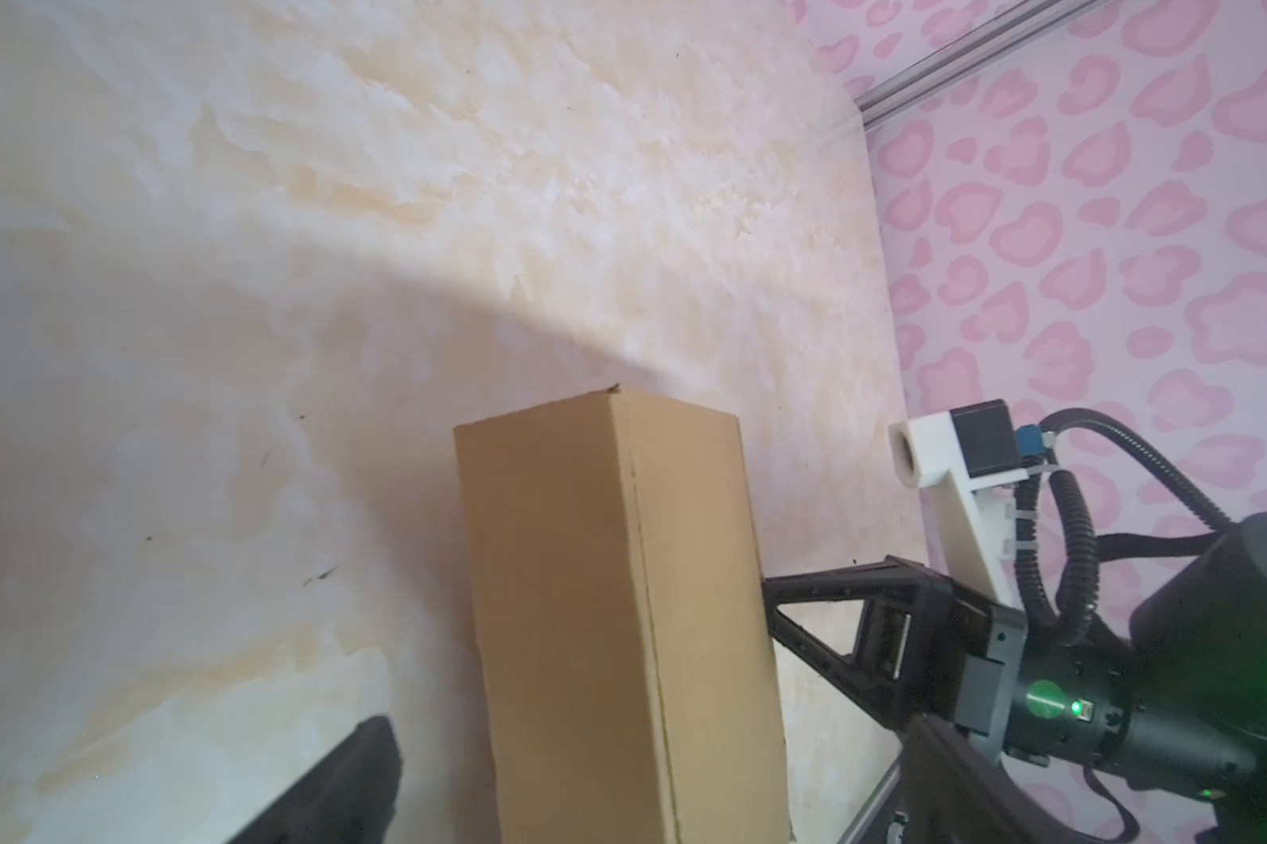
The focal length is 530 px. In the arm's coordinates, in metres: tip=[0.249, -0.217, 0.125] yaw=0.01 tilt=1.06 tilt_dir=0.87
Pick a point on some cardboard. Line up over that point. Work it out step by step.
Cardboard: at (565, 627)
Where the gripper would land: (357, 684)
Error right in the picture ≈ 0.012 m
Error up in the picture ≈ 0.018 m
Picture right, in the arm's axes = (cos(yaw), sin(yaw)) = (cos(0.01), sin(0.01)) = (1.000, 0.010)
Picture up, in the arm's axes = (-sin(yaw), cos(yaw)) = (-0.010, 1.000)
Move = error right * picture right + error up * picture up = 0.012 * (1.000, 0.010) + 0.018 * (-0.010, 1.000) = (0.012, 0.018) m
Goal = tip + move = (0.249, -0.217) + (0.012, 0.018) = (0.261, -0.199) m
Length of the move = sqrt(0.012^2 + 0.018^2) = 0.022 m
Lined up to begin with (within 0.02 m)? 0.022 >= 0.02, so no
